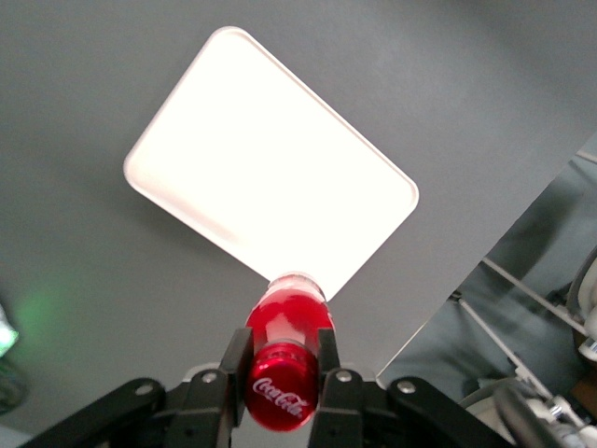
Tell me the distance from the camera to the coke bottle seen at [287, 350]. Answer in a sentence.
The coke bottle seen at [287, 350] sits 12.9 centimetres from the camera.
From where this photo was taken, how far away is the beige tray seen at [271, 191]? Answer in a sentence.
From where the picture was taken, the beige tray seen at [271, 191] is about 52.4 centimetres away.
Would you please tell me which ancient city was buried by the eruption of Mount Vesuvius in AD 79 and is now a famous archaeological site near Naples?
Pompeii was buried by the eruption of Mount Vesuvius in AD 79.
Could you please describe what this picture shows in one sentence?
A red Coca-Cola bottle sits between the black fingers of a gripper, beside a bright white rectangular tray on a grey surface.
How much is the distance from the coke bottle seen at [287, 350] to the beige tray seen at [271, 191]? Answer in a sentence.
The direct distance between the coke bottle seen at [287, 350] and the beige tray seen at [271, 191] works out to 40.8 centimetres.
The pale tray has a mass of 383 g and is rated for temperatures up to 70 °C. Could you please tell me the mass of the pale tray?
383 g
At what distance from the camera does the spot at [454, 106] appear? Answer in a sentence.
Measured from the camera, the spot at [454, 106] is 51.4 centimetres away.
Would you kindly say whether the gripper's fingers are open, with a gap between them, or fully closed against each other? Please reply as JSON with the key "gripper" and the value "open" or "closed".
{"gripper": "open"}
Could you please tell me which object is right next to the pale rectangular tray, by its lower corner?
A red Coca-Cola bottle
